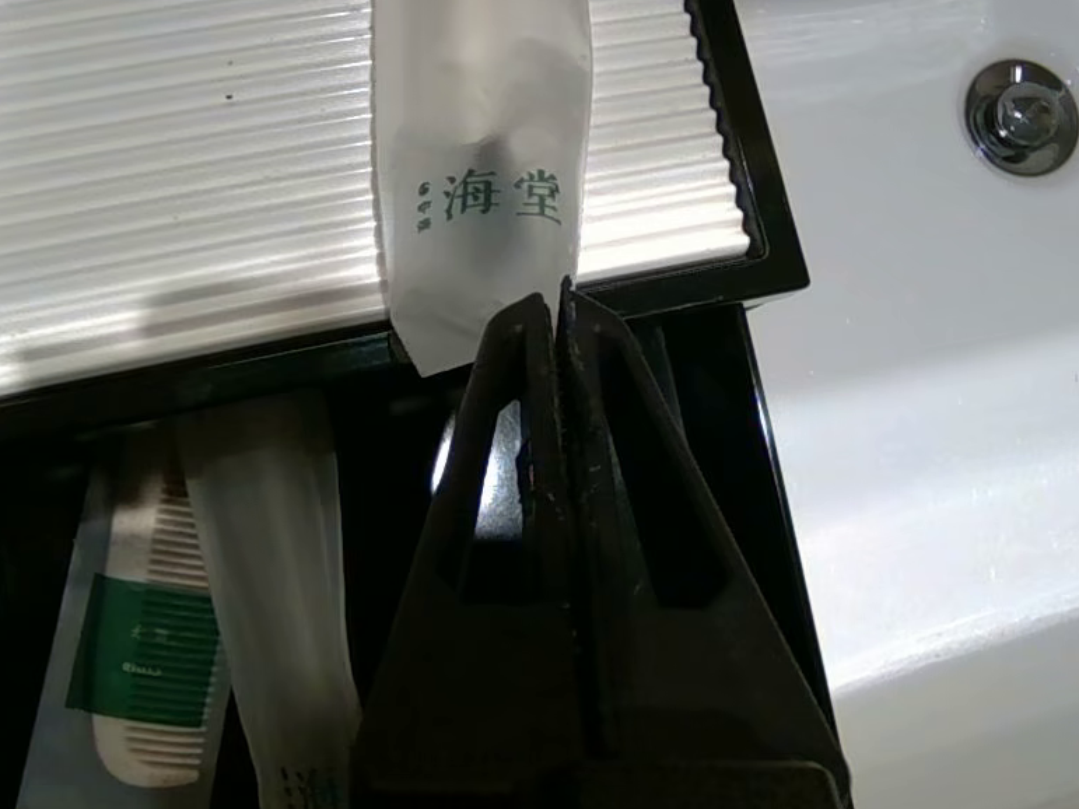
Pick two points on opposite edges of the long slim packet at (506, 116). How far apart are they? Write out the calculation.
True span ≈ 3.7 cm
Edge pixels: (372, 116), (589, 116)
Apparent span = 589 − 372 = 217 px
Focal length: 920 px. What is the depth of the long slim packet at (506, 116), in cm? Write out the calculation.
Depth = focal length × true span / apparent span = 920 × 3.7 / 217 = 15.7 cm
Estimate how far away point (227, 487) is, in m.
0.181
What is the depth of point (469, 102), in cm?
14.7
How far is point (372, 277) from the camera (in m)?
0.159
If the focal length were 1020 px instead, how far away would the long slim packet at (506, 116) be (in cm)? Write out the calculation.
Depth = focal length × true span / apparent span = 1020 × 3.7 / 217 = 17.4 cm
